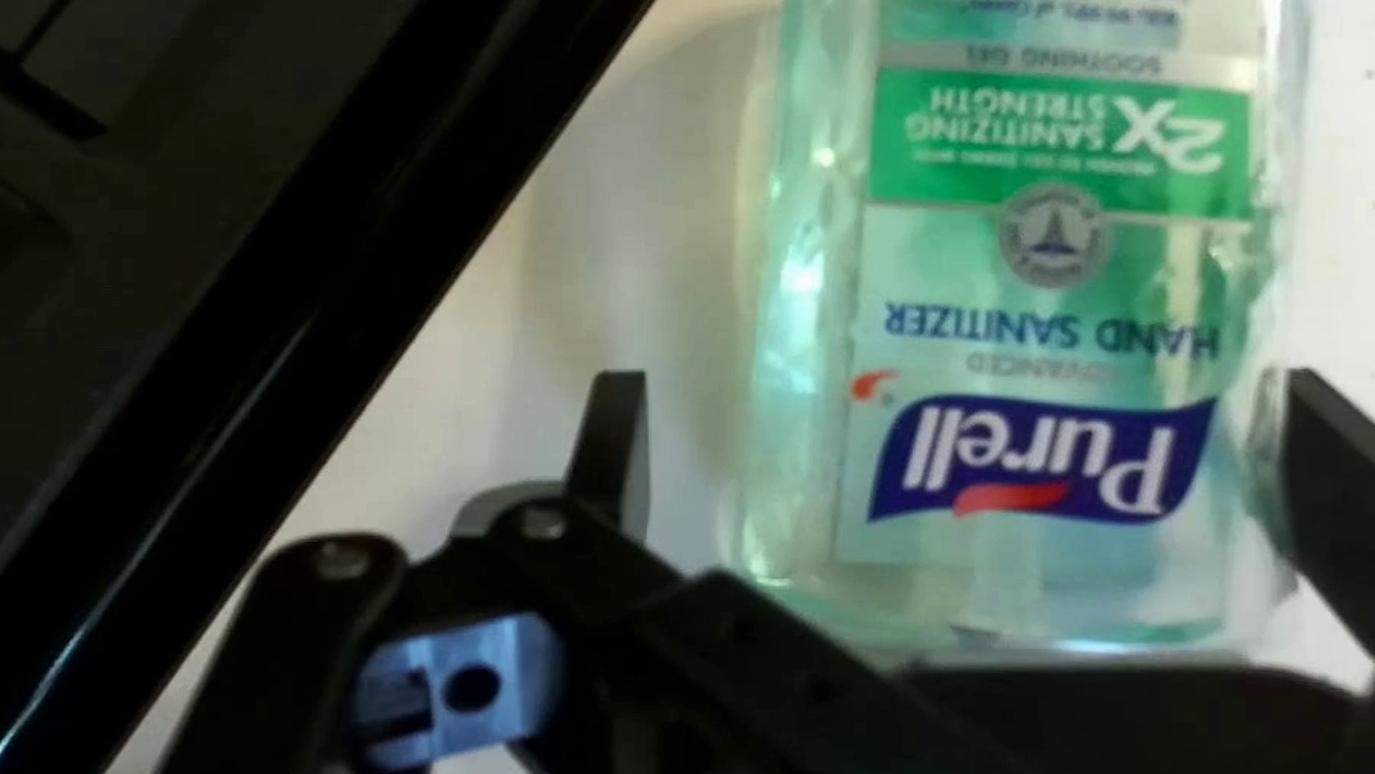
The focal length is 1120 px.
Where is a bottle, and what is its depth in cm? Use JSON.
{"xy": [1014, 397], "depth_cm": 14.1}
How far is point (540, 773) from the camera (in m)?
0.112
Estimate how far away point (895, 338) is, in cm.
14.4
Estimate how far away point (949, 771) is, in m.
0.074
